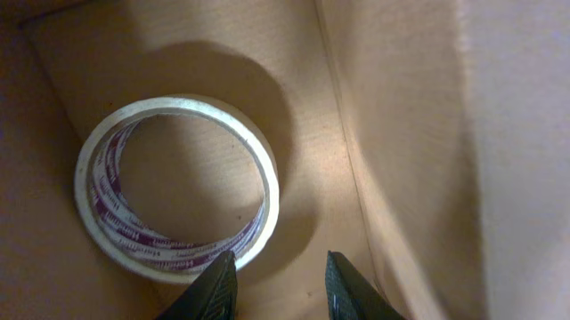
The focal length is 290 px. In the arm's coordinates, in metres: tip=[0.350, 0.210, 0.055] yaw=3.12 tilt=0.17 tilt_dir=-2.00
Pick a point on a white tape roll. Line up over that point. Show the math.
White tape roll: at (169, 260)
Spot straight below the gripper: (277, 215)
Error right in the image ≈ -0.055 m
Error up in the image ≈ -0.032 m
Image right, in the arm's axes = (cos(yaw), sin(yaw)) = (cos(3.12), sin(3.12)) = (-1.000, 0.022)
Image up, in the arm's axes = (-sin(yaw), cos(yaw)) = (-0.022, -1.000)
Move = error right · image right + error up · image up = -0.055 · (-1.000, 0.022) + (-0.032) · (-0.022, -1.000) = (0.056, 0.031) m
Target = tip + move = (0.350, 0.210) + (0.056, 0.031) = (0.406, 0.241) m
Distance to move = √(0.056² + 0.031²) = 0.064 m
Lined up to begin with (within 0.02 m)? 0.064 ≥ 0.02, so no
